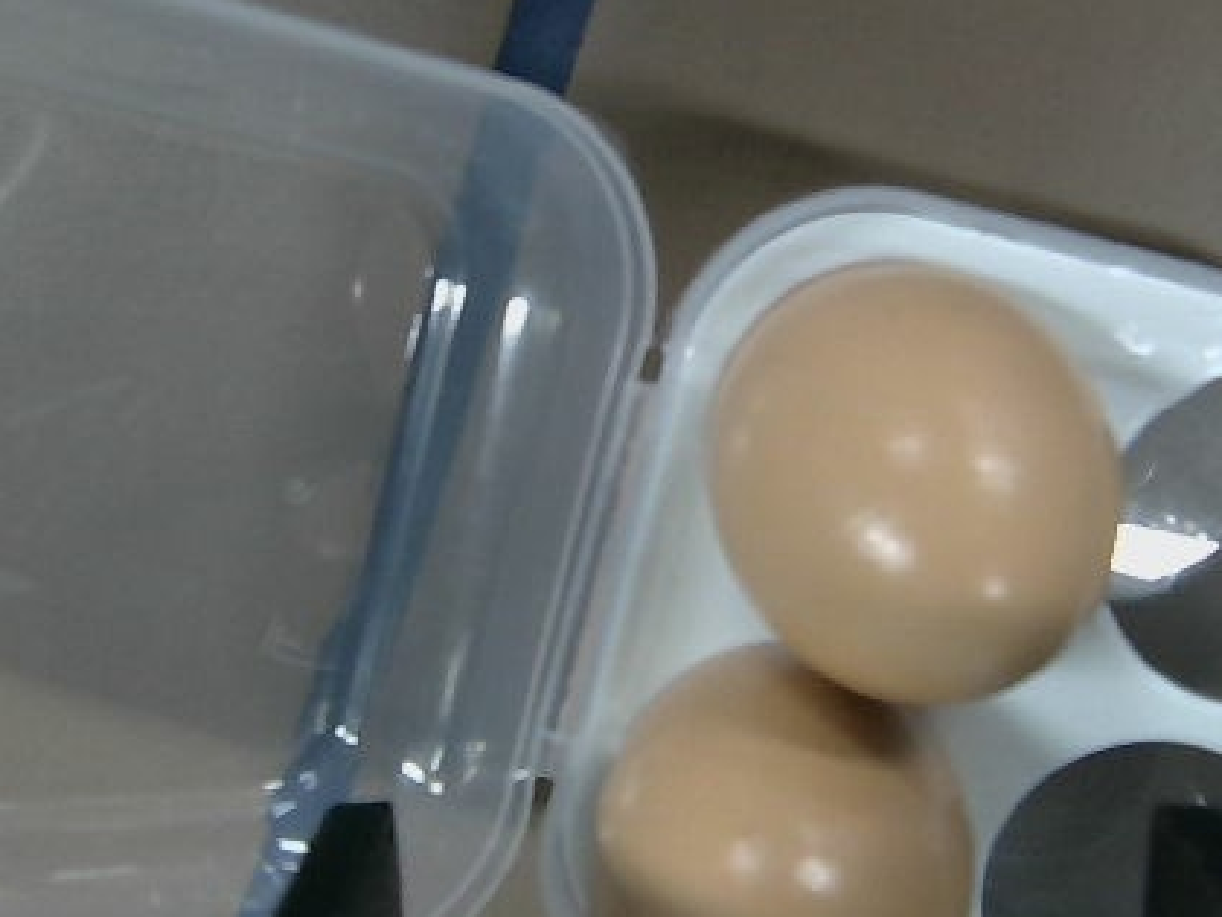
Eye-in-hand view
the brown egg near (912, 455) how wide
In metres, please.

0.040

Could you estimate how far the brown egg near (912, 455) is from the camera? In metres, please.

0.131

